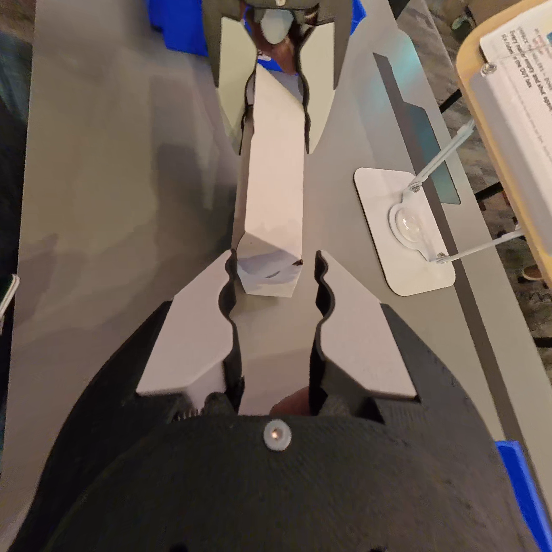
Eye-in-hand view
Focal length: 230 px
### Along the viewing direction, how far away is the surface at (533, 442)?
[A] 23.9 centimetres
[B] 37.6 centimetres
B

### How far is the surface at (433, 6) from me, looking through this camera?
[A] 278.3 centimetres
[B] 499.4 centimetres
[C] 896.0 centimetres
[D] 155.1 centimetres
A

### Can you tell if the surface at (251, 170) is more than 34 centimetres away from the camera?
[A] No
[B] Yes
A

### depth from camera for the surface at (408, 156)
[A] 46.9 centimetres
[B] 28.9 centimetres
A

